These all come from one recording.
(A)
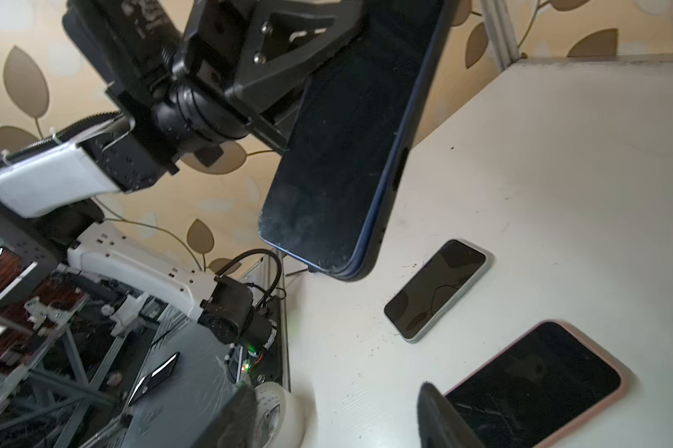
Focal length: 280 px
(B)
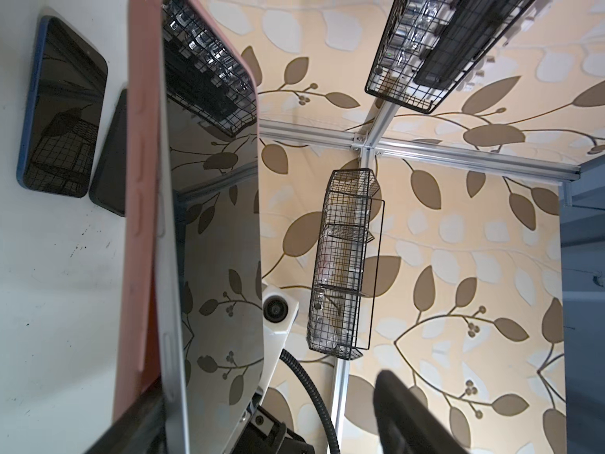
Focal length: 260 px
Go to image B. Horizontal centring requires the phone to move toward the right.
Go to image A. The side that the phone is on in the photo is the right.
